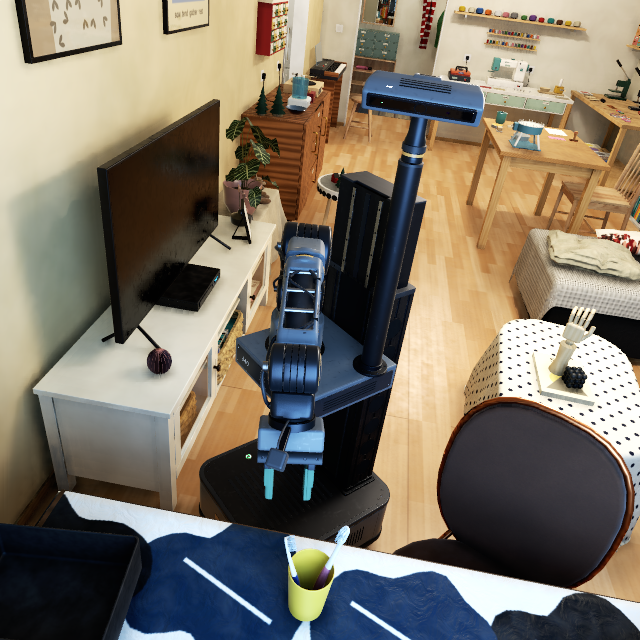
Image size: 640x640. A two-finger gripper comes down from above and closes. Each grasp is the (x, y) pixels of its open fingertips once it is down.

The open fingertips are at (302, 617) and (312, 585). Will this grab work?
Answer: Yes

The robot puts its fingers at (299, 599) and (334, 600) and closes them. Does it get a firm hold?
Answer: No

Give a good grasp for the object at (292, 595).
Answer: [[280, 586], [334, 604]]

